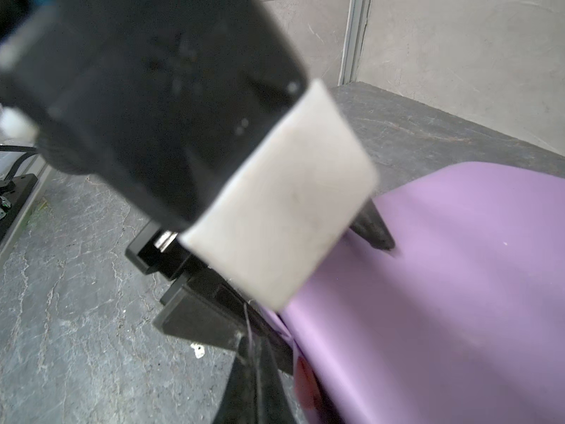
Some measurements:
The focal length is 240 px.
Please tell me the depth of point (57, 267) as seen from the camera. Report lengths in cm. 23
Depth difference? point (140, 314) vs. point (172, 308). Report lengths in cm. 10
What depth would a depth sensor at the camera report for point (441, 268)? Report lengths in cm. 13
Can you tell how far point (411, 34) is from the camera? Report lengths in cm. 54
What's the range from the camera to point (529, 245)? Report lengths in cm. 14
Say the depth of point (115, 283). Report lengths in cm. 21
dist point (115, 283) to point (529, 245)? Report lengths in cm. 30
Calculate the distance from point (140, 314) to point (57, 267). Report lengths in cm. 12
